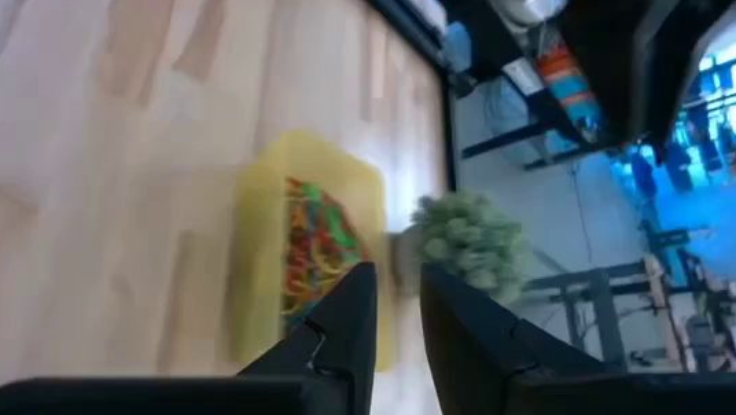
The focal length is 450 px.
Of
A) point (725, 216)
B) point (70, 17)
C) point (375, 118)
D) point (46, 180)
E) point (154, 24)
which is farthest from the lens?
point (725, 216)

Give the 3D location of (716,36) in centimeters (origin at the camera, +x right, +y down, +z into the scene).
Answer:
(19.3, -9.5, 24.7)

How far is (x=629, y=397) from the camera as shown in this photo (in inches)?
1.55

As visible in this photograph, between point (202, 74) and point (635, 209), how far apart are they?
3.89 metres

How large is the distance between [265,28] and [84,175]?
25.0cm

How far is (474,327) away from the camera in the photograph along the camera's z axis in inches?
2.92

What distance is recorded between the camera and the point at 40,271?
0.25 metres

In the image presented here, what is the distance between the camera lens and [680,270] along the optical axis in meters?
3.15

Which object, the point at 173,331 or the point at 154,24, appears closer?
the point at 173,331

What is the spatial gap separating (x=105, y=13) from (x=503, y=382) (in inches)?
14.67

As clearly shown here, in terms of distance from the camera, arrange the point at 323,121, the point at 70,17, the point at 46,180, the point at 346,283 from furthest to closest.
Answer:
the point at 323,121
the point at 70,17
the point at 46,180
the point at 346,283

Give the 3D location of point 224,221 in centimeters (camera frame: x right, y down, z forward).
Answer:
(-11.5, 1.2, 35.9)

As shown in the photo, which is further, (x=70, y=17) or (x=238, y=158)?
(x=238, y=158)

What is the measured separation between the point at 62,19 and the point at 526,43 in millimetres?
1361

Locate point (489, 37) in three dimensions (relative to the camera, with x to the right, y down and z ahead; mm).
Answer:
(352, -492, 1300)

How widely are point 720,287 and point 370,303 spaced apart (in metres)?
3.74

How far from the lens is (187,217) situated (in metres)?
0.33

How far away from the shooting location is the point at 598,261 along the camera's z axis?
3.48 m

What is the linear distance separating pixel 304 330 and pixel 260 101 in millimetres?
386

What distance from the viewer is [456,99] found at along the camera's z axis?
77.1 cm

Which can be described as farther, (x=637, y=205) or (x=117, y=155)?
(x=637, y=205)

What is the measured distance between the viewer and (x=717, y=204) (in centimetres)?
339.0

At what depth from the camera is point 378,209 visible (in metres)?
0.43
